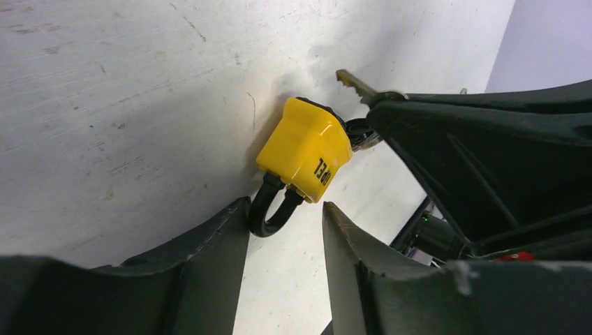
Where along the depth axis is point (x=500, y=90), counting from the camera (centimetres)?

Depth: 59.5 cm.

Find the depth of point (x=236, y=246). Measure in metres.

About 0.133 m.

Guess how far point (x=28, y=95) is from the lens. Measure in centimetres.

It's roughly 7.3 cm from the lens.

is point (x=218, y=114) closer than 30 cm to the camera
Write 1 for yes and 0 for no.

1

